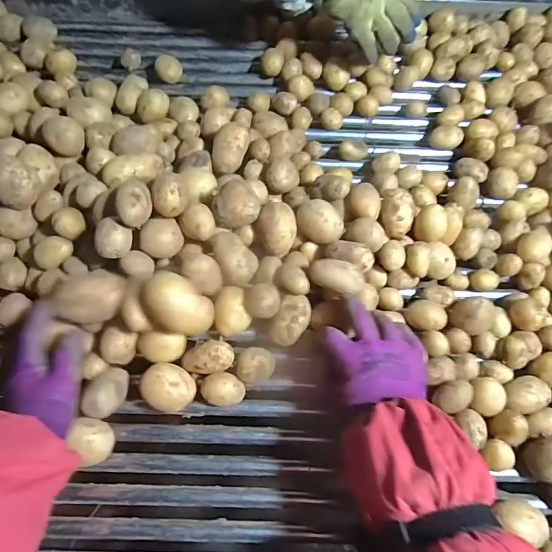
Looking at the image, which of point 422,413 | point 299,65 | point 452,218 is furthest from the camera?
point 299,65

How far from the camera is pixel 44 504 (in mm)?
335

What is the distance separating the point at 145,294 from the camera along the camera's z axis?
407 mm

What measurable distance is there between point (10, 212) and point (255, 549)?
0.475 m

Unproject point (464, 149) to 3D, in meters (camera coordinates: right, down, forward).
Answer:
(0.293, -0.197, 0.615)

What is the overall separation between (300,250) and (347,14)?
34.7 centimetres

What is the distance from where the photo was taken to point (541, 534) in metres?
0.390

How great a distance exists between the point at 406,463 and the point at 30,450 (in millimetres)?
311

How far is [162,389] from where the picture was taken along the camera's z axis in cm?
41.7

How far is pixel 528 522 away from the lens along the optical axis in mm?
398

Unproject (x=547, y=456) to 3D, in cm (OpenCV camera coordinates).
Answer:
(28.6, 19.1, 42.4)

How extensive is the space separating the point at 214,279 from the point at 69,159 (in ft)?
0.942

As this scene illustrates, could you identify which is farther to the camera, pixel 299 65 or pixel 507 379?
pixel 299 65

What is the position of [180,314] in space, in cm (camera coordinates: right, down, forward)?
(-10.3, 4.2, 42.1)

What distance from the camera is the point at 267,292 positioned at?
0.468 meters

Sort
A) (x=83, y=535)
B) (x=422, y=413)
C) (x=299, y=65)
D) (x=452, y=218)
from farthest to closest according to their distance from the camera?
(x=299, y=65)
(x=452, y=218)
(x=83, y=535)
(x=422, y=413)

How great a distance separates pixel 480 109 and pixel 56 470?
757mm

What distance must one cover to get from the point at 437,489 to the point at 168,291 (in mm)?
293

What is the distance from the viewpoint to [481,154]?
0.596 metres

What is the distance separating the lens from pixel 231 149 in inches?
20.87

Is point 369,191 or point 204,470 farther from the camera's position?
point 369,191

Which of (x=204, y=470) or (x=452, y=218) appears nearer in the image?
(x=204, y=470)

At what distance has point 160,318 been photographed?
1.366ft
